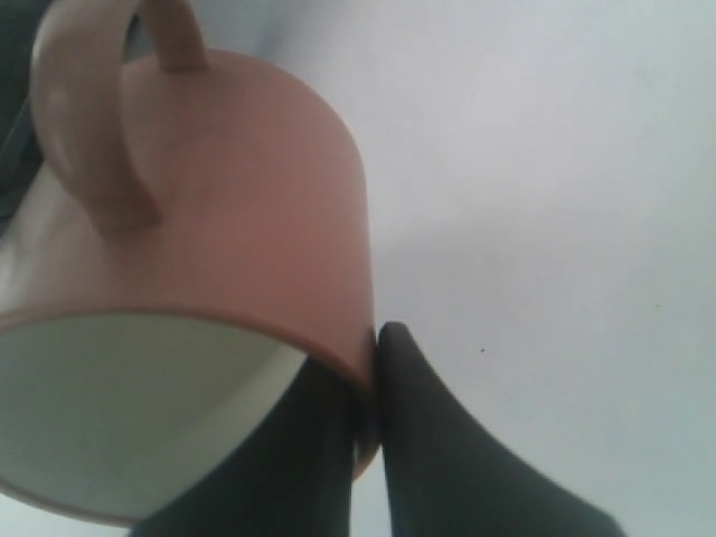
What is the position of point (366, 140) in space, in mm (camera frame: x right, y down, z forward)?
(4, -38, 198)

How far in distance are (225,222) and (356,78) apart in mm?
117

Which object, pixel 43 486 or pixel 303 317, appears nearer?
pixel 303 317

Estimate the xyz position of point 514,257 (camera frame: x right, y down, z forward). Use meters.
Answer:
(0.056, 0.004, 0.196)

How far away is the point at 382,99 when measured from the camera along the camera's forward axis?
19.5 cm

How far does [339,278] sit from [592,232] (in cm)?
11.9

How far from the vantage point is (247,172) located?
10.4 centimetres

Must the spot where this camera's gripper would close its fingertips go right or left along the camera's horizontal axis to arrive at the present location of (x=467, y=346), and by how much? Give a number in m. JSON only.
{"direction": "right", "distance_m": 0.039}

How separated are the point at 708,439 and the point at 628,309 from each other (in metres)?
0.054

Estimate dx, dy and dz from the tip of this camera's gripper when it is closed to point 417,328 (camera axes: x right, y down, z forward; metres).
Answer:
(0.021, -0.003, 0.085)

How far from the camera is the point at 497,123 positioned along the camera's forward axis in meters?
0.191

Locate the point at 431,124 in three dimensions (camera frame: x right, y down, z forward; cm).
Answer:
(2.6, -4.3, 19.4)

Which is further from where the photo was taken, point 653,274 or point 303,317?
point 653,274

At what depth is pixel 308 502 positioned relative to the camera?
0.069 metres

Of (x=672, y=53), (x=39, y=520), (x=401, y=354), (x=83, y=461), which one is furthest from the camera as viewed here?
(x=39, y=520)

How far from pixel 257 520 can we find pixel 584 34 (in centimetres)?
17.9

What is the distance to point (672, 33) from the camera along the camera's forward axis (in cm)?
17.8

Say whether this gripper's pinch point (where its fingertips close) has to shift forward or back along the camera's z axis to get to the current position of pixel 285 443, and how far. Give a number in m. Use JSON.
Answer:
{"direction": "back", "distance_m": 0.039}

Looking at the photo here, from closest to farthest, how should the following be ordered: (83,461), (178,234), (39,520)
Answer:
(178,234), (83,461), (39,520)

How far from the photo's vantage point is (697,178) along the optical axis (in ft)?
0.601

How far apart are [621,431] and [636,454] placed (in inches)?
0.40

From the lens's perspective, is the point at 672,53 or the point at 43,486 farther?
the point at 672,53

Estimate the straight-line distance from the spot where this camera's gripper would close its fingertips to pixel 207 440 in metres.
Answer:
0.054

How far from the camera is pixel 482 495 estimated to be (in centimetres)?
6.5

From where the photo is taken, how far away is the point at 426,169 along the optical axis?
0.644 ft

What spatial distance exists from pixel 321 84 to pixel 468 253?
80 mm

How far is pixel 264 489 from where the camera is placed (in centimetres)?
6.9
